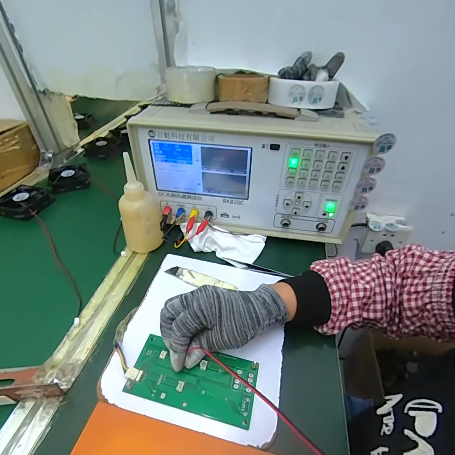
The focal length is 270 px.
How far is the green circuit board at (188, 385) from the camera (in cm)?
29.5
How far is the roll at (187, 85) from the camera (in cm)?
45.7
